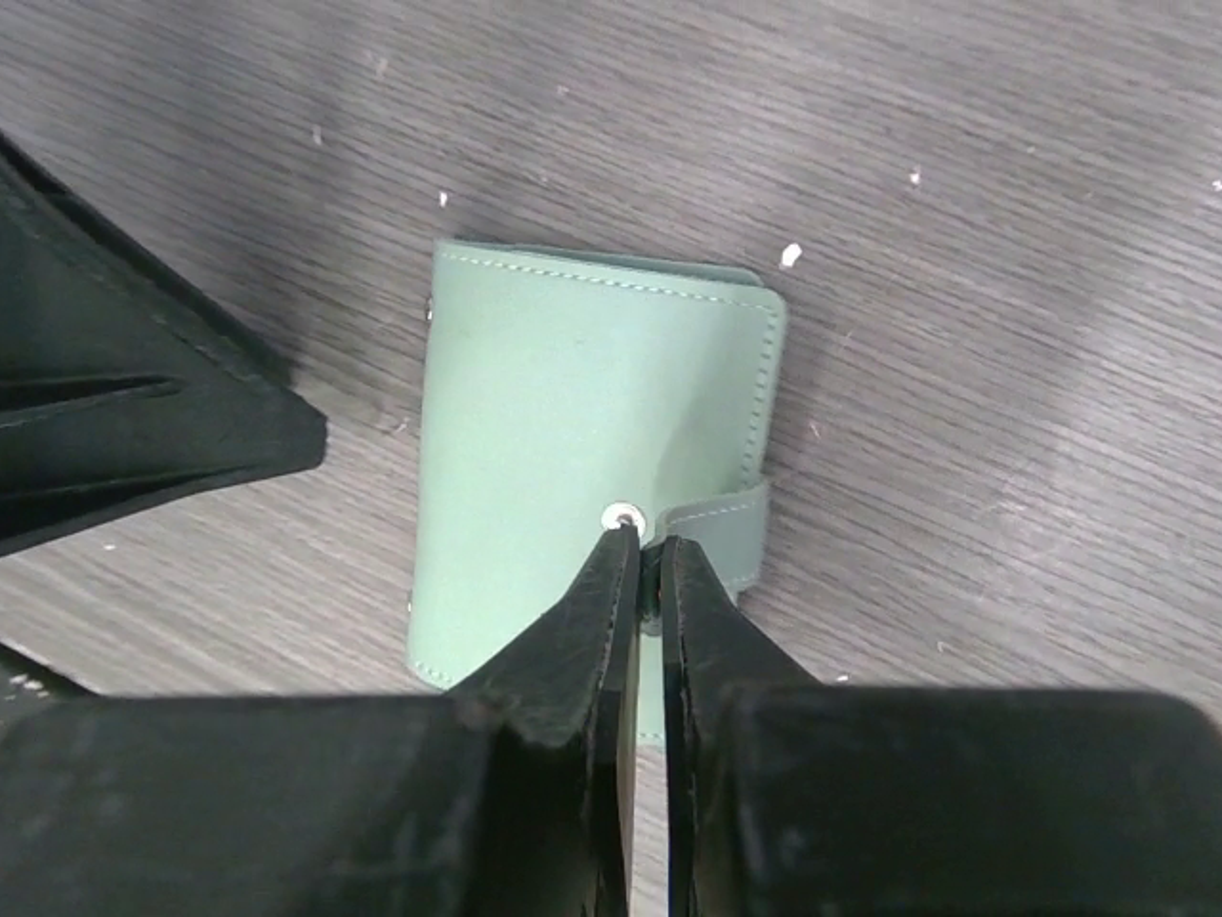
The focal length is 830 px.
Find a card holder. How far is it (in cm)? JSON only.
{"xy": [602, 362], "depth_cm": 17.7}
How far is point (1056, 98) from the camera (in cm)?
16.0
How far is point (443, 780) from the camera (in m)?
0.033
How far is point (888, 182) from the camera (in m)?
0.169
